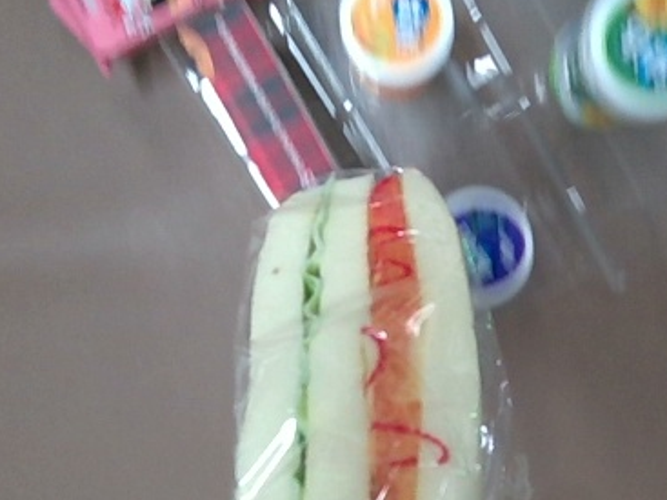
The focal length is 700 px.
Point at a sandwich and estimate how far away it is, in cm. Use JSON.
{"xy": [357, 466], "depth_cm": 13.1}
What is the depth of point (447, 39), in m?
0.333
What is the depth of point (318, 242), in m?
0.173
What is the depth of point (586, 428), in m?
0.554
